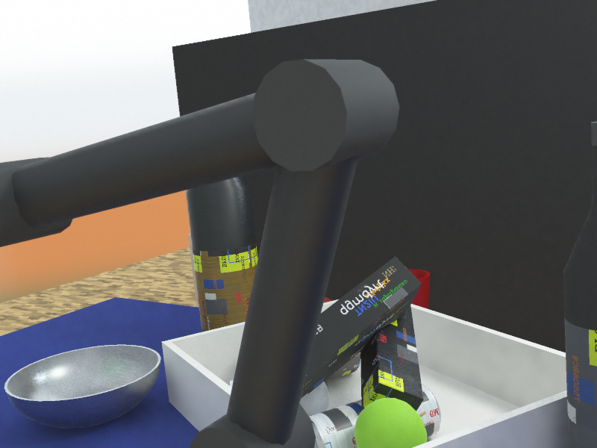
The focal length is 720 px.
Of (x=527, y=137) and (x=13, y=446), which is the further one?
(x=527, y=137)

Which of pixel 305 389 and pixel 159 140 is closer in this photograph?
pixel 159 140

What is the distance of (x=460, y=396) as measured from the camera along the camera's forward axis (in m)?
0.789

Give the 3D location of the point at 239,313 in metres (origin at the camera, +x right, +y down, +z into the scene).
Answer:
(-0.079, 0.121, 0.965)

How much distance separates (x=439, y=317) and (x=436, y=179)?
0.427 metres

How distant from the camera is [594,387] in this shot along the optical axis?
53.9cm

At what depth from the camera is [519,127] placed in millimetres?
1126

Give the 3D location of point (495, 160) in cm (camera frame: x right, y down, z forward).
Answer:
(31.8, -10.2, 115.8)

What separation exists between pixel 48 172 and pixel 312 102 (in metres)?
0.186

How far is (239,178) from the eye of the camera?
3.149 feet

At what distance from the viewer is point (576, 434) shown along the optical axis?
22.14 inches

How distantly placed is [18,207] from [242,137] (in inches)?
6.66

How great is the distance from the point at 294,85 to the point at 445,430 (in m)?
0.482

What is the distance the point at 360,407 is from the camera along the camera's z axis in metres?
0.661

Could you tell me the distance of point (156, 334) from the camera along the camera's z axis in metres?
1.130

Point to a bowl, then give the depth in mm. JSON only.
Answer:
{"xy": [82, 381], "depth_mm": 901}

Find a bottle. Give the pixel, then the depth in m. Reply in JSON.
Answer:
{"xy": [222, 250], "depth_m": 0.949}

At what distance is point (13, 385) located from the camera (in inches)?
32.69
